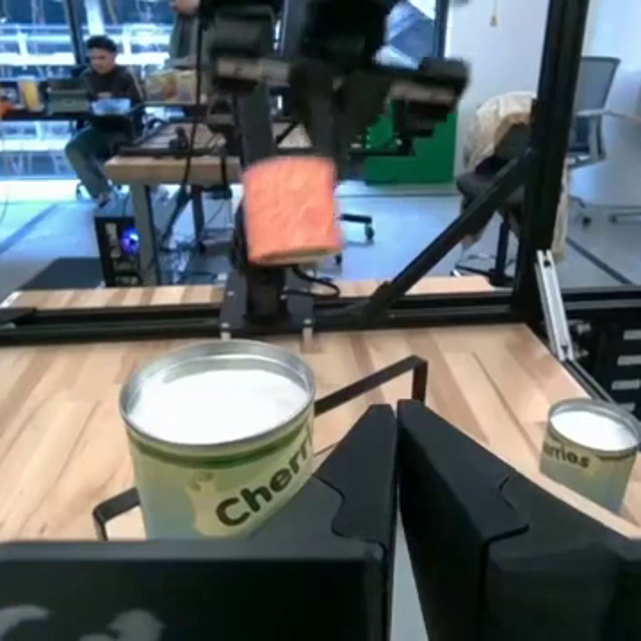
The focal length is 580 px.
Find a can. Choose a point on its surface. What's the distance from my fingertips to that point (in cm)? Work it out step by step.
Where the fingertips would meet: pixel (392, 427), depth ≈ 11.0 cm
Can: pixel (216, 401), depth ≈ 19.7 cm
Ahead = object depth - fingertip depth = 19.7 - 11.0 = 8.7 cm
Right of the fingertips ≈ -5.2 cm
Down from the fingertips ≈ 0.6 cm
Distance = √(ahead² + right² + down²) = √(8.7² + (-5.2)² + 0.6²) = 10.2 cm
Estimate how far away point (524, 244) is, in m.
0.79
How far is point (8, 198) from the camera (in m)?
4.48
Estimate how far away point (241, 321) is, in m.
0.78
